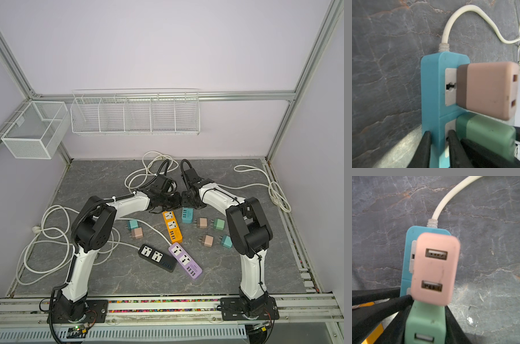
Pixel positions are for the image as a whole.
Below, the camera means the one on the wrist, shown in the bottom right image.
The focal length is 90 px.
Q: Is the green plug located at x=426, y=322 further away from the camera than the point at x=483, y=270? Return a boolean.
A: False
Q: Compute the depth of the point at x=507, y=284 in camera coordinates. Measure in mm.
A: Around 133 millimetres.
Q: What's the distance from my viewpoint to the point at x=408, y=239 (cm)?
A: Around 9.8 centimetres.
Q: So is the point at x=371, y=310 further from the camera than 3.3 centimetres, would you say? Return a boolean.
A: True
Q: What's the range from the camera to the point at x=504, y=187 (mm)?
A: Around 120 millimetres.
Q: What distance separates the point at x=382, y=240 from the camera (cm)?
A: Around 13.0 centimetres.
